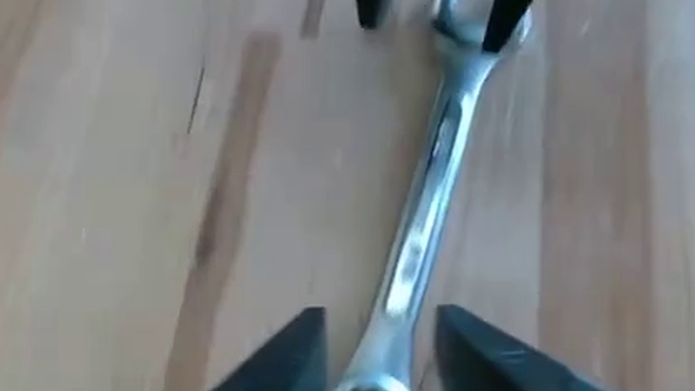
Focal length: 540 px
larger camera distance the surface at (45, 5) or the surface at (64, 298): surface at (45, 5)
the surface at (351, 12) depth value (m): 0.16
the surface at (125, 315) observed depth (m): 0.13
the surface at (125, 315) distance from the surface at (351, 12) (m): 0.11
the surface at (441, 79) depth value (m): 0.16
